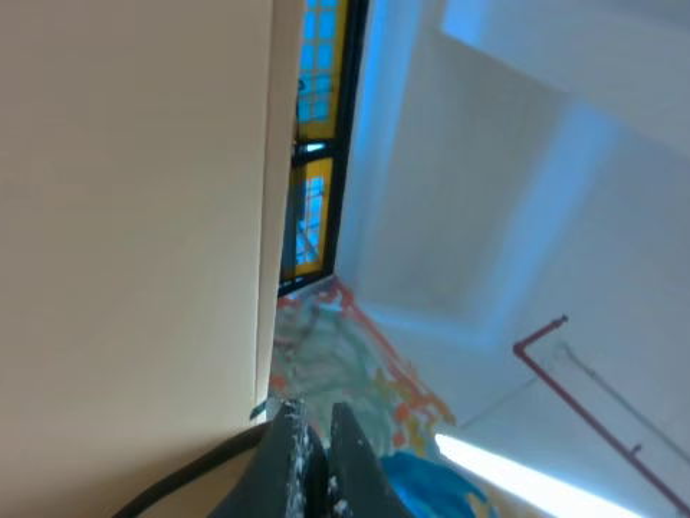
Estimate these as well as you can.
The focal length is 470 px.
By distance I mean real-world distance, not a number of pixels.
Prompt: Determine the distance from pixel (416,199) to pixel (462,413). A rough figure will do.
Response: 4 ft.

Prompt: Find the depth of pixel (480,379). A rough figure will do.
Response: 8 ft.

Prompt: Quick one: depth of pixel (416,199)? A rough figure will do.
Response: 8 ft.

Prompt: Let me know the depth of pixel (406,396). A rough figure will do.
Response: 9 ft.

